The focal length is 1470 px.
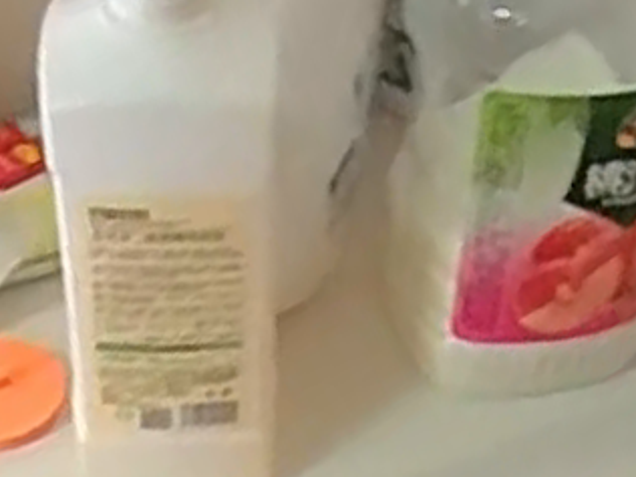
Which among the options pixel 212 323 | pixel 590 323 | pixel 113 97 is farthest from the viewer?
pixel 590 323

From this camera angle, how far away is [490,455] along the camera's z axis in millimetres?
625

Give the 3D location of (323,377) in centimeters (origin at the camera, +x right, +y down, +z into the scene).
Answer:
(0.2, 6.6, 69.7)

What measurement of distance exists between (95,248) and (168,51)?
76 millimetres

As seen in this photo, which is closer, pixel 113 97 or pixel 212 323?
pixel 113 97

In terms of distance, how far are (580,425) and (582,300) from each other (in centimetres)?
6.4

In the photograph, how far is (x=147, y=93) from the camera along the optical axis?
483 millimetres

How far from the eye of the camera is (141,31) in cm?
47.7

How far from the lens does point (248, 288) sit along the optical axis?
1.736 ft

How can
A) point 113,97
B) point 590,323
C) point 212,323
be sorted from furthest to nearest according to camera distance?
point 590,323 > point 212,323 > point 113,97

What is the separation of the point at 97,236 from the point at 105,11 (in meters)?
0.08

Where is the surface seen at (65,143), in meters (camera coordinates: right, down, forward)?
(-0.083, -0.031, 0.489)

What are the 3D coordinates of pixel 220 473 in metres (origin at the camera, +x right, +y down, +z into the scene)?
(-0.039, 0.094, 0.588)

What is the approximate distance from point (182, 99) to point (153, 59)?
16mm

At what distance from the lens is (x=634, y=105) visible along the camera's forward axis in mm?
545

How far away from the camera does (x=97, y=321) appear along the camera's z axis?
530mm

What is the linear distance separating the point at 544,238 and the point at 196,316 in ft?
0.48

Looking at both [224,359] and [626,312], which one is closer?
[224,359]

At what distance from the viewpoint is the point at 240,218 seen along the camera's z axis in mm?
504

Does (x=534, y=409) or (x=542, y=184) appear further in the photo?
(x=534, y=409)

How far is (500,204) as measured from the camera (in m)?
0.57

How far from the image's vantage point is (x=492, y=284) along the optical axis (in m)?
0.59
